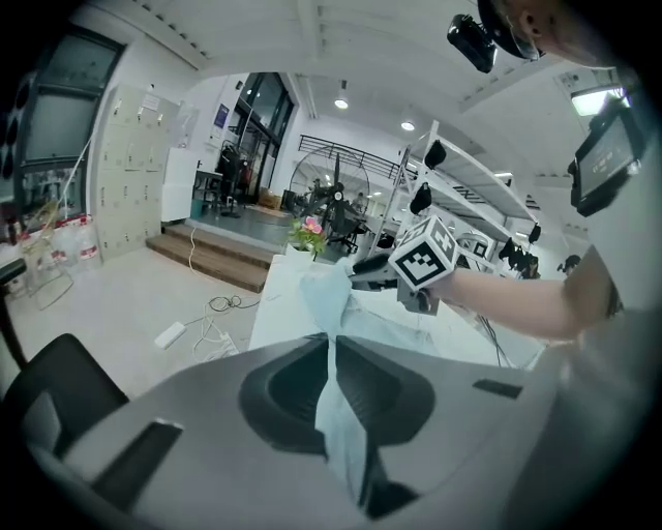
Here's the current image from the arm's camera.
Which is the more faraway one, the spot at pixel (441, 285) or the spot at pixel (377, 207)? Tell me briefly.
The spot at pixel (377, 207) is further.
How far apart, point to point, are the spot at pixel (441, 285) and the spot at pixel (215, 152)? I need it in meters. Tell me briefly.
approx 3.96 meters
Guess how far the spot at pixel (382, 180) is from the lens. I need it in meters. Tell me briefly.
Approximately 6.57 meters.
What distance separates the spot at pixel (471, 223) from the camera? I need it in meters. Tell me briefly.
Estimated at 1.62 meters.
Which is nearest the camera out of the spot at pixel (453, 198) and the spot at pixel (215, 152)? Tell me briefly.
The spot at pixel (453, 198) is closest.
